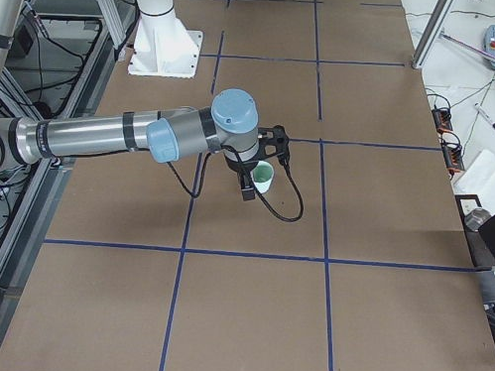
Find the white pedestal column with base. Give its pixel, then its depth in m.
(165, 47), 1.383 m
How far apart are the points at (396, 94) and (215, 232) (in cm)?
83.8
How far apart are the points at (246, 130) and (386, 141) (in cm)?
77.0
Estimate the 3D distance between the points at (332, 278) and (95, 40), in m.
2.387
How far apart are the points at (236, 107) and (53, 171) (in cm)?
188.6
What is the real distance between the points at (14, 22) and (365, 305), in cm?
96.9
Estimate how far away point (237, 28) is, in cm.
158.6
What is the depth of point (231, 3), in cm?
169.7
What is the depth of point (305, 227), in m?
1.061
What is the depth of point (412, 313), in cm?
92.8
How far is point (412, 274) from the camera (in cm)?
98.4
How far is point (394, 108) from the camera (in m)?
1.324
